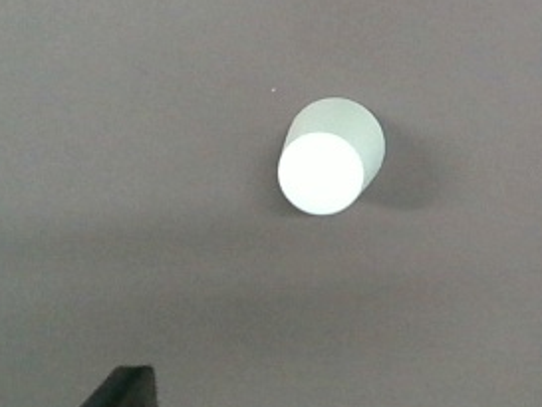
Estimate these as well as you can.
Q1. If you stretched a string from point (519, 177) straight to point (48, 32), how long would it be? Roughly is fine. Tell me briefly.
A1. Best guess: 38 cm.

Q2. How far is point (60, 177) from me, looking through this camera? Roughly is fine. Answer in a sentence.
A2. Point (60, 177) sits about 64 cm away.

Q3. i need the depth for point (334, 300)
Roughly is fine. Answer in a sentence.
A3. It's roughly 63 cm from the lens.

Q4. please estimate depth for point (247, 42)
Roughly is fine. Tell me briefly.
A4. 58 cm or so.

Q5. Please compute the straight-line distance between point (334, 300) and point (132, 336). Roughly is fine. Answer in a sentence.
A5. My estimate is 17 cm.

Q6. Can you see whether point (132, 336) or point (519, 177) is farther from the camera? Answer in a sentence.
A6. That would be point (132, 336).

